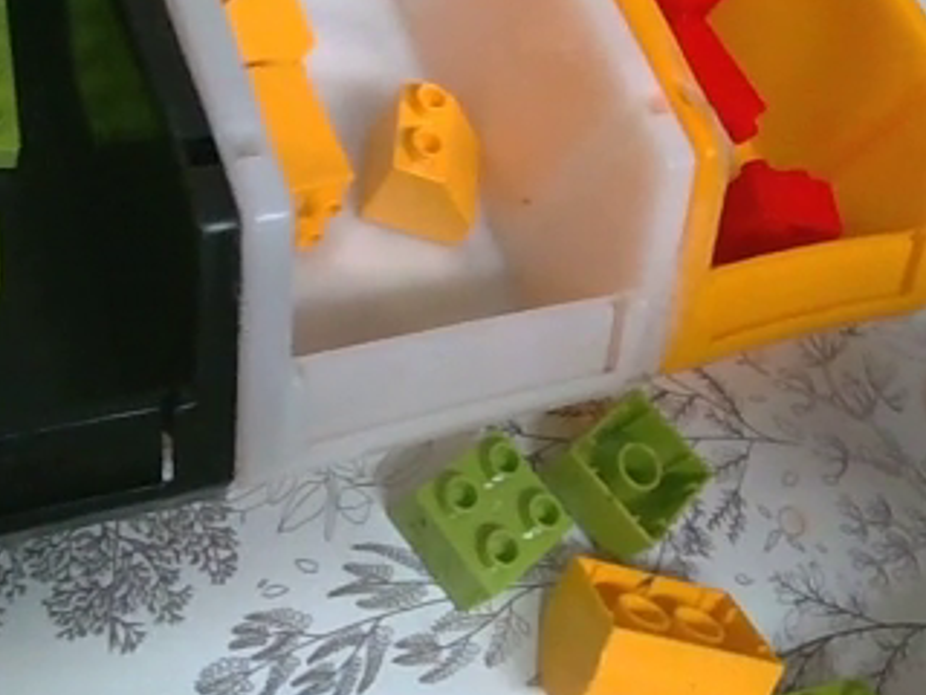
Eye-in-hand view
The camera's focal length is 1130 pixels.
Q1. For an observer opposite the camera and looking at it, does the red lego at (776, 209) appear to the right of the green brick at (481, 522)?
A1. No.

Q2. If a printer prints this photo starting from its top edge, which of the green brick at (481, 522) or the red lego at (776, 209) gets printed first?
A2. The red lego.

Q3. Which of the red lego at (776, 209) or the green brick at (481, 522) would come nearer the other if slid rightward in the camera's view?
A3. The green brick.

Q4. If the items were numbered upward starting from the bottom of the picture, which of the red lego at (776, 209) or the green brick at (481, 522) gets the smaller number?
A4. The green brick.

